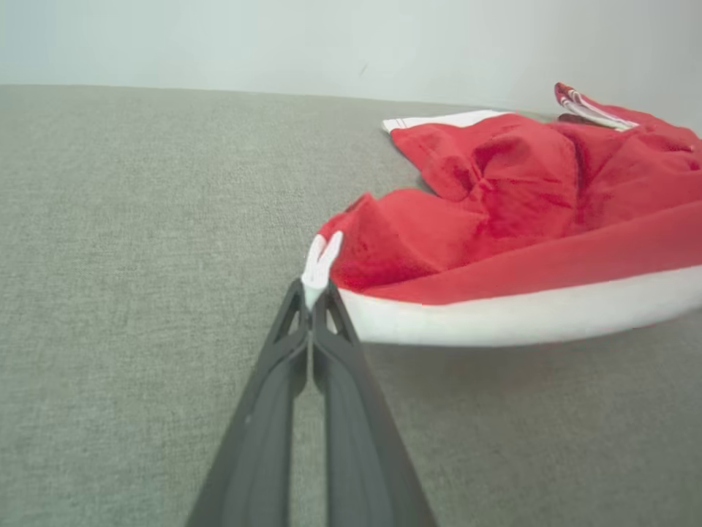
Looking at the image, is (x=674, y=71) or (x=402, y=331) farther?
(x=674, y=71)

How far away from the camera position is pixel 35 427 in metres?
0.113

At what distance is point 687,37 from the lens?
0.762m

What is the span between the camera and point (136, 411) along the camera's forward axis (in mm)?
127

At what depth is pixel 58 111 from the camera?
26.7cm

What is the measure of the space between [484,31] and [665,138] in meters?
0.459

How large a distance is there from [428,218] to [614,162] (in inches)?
5.92

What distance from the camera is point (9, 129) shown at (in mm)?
235

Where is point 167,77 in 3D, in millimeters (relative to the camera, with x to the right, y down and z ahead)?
(-275, -281, 509)

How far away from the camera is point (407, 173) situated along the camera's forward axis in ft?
0.937

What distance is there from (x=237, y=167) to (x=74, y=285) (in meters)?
0.130

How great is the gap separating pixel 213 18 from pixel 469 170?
45.6cm

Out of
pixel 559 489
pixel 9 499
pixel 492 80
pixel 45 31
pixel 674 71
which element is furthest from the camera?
pixel 674 71

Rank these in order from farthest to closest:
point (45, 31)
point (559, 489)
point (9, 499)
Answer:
1. point (45, 31)
2. point (559, 489)
3. point (9, 499)

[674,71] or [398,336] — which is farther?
[674,71]

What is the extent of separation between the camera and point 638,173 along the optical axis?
0.243 metres

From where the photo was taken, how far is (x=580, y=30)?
68.4 cm

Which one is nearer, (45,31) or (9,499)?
(9,499)

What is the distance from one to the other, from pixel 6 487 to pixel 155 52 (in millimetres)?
566

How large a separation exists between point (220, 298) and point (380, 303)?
8.8 cm

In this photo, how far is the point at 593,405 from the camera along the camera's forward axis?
18.4 centimetres

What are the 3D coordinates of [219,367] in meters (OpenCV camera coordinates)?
(-0.057, 0.045, 0.147)

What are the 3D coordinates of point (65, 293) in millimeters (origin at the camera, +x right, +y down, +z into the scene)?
(-134, 14, 149)
